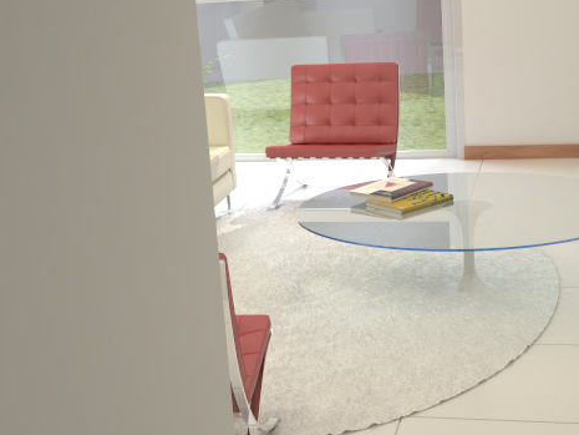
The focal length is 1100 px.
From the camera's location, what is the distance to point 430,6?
758 centimetres

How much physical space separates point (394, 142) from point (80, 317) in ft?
18.5

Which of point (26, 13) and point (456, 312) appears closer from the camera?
point (26, 13)

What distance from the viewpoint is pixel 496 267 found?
537 cm

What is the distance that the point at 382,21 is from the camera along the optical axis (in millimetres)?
7684

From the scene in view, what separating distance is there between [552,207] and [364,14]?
10.5 ft

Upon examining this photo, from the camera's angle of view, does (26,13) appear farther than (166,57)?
No

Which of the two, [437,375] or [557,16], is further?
[557,16]

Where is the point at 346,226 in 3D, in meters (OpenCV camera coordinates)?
(0.25, 0.04, 4.83)

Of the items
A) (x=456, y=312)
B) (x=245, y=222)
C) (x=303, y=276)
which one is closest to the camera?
(x=456, y=312)

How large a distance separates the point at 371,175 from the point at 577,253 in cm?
220

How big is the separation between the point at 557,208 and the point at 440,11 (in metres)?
3.04

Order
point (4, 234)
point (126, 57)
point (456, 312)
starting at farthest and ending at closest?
point (456, 312), point (126, 57), point (4, 234)

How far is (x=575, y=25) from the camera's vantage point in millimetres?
7325

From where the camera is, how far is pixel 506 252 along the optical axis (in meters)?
5.59

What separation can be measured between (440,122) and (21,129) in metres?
6.77

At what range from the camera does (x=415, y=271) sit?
5.41 metres

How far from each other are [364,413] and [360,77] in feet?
11.0

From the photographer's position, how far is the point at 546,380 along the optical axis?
4.10m

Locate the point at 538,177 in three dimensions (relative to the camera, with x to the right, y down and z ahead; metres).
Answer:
(1.23, -0.20, 5.43)

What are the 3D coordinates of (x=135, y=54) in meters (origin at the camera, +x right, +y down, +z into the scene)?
(-0.21, -0.22, 1.49)

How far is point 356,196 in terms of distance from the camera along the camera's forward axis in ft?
17.0

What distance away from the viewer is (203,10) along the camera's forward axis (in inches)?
314
